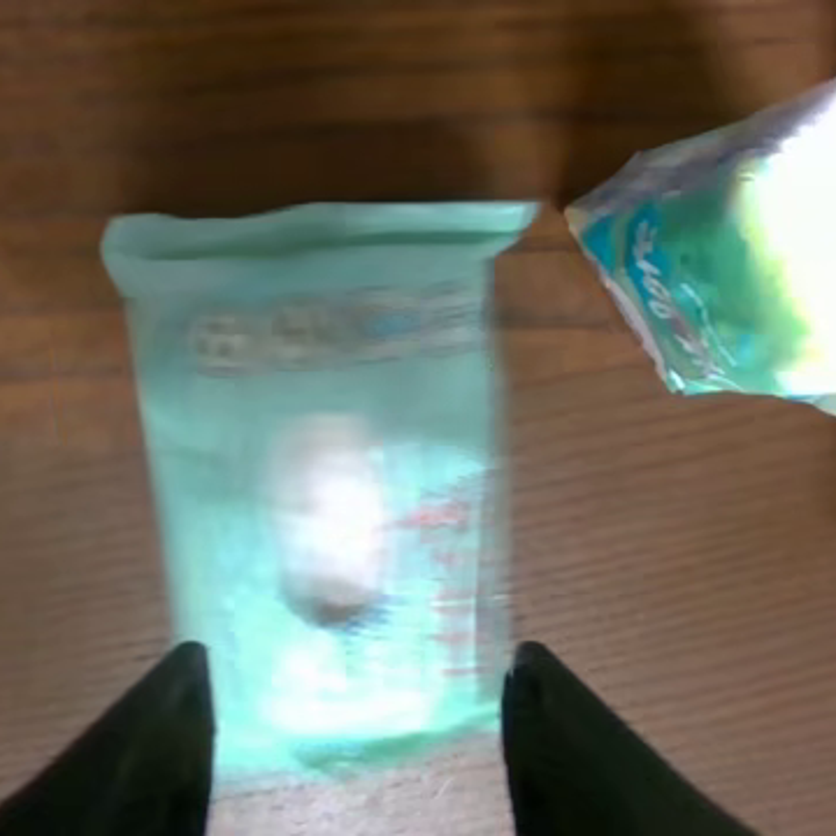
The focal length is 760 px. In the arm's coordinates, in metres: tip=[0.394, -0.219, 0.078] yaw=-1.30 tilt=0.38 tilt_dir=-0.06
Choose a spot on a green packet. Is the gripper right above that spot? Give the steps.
Green packet: pixel (316, 512)
Going straight down, the gripper lands at: (301, 532)
Offset right in the image ≈ 0.003 m
Offset up in the image ≈ 0.004 m
Image right, in the arm's axes = (cos(yaw), sin(yaw)) = (cos(-1.30), sin(-1.30)) = (0.267, -0.964)
Image up, in the arm's axes = (-sin(yaw), cos(yaw)) = (0.964, 0.267)
Move = offset right * image right + offset up * image up = 0.003 * (0.267, -0.964) + 0.004 * (0.964, 0.267) = (0.005, -0.002) m
New position = tip + move = (0.394, -0.219) + (0.005, -0.002) = (0.399, -0.221) m
Distance to move = sqrt(0.005^2 + (-0.002)^2) = 0.005 m
Lined up (within 0.02 m)? 0.005 < 0.02, so yes
